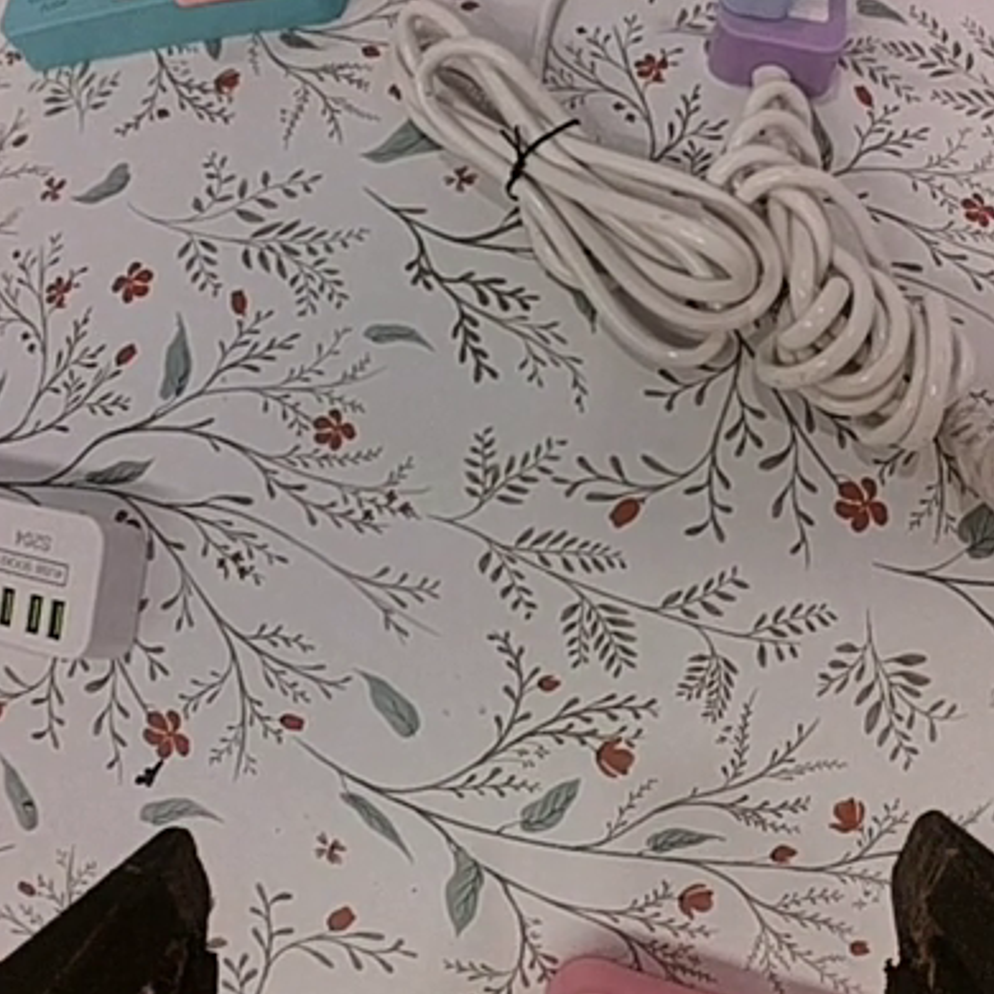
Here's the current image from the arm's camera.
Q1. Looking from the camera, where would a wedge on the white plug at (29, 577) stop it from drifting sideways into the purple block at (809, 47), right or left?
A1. right

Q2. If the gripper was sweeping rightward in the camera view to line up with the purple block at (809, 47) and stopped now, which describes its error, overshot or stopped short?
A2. stopped short

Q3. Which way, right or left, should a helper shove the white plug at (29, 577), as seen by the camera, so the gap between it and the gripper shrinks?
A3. right

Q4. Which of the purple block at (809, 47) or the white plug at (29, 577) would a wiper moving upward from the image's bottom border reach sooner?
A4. the white plug

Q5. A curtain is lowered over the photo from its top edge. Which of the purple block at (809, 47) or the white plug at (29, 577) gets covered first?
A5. the purple block

